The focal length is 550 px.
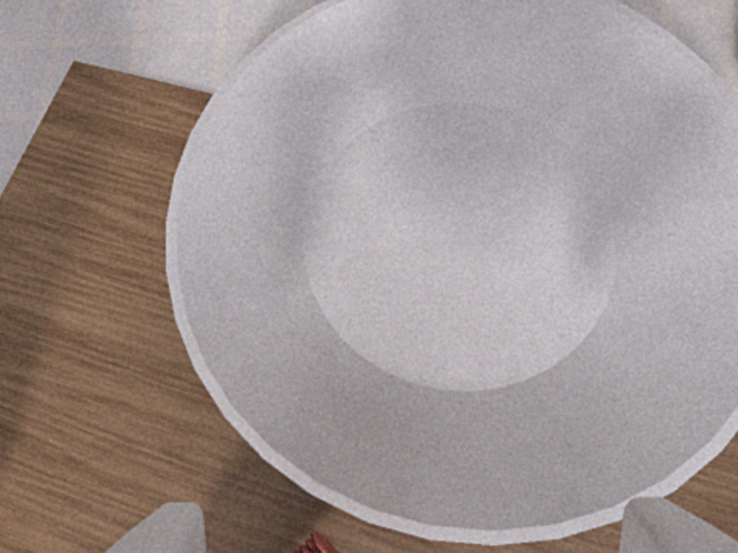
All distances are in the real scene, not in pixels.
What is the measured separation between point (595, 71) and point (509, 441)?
0.115 metres

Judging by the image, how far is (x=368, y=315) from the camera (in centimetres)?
16.5

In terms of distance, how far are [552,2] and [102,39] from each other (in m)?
0.161

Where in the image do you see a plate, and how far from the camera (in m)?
(480,261), 0.168 m

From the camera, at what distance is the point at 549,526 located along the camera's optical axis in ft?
0.422

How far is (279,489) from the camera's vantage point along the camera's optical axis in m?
0.155

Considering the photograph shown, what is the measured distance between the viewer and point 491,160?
0.178 meters

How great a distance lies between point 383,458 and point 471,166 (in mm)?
94

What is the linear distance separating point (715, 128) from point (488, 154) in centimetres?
6.3

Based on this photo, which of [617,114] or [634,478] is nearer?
[634,478]

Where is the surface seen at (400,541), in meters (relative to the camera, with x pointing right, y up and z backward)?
(0.008, -0.071, -0.150)

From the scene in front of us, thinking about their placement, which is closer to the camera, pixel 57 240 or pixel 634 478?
pixel 634 478

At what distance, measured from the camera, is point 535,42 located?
17.9 cm

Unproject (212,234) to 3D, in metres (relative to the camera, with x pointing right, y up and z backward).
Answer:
(-0.045, 0.012, -0.160)

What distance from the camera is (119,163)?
0.617 ft

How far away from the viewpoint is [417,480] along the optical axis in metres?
0.138

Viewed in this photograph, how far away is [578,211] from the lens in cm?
17.2

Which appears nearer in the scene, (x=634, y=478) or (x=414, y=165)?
(x=634, y=478)
